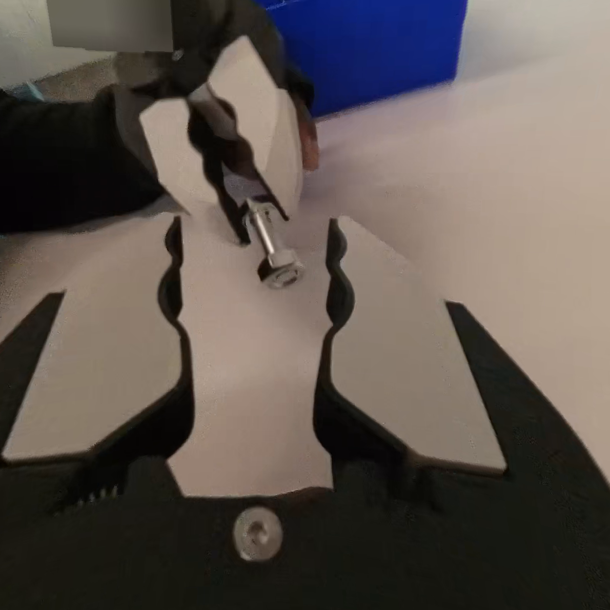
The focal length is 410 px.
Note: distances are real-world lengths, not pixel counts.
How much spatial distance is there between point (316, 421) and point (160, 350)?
1.27 inches

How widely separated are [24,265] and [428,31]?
1.224 feet

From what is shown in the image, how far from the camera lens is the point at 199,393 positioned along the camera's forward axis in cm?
21.0

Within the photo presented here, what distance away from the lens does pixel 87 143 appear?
29.0 centimetres

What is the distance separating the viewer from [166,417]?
7.2cm

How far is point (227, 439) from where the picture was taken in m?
0.194

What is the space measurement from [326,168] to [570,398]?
8.23 inches

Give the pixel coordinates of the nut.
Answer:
(279, 271)

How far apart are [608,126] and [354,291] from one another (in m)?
0.278

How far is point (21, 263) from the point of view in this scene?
31.4 centimetres

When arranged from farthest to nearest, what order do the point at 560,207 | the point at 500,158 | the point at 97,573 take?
the point at 500,158 → the point at 560,207 → the point at 97,573

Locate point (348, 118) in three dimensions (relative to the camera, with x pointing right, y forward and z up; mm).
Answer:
(36, 349, 167)

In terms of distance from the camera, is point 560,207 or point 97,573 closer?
point 97,573

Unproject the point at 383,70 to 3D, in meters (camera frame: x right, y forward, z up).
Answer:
(0.064, 0.331, 0.199)

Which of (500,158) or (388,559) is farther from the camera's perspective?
(500,158)

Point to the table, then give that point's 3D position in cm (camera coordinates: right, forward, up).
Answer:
[563, 178], at (14.9, 25.4, 7.8)

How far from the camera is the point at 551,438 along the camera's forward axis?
72 millimetres

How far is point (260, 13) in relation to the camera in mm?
173

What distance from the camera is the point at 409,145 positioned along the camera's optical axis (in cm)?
30.6
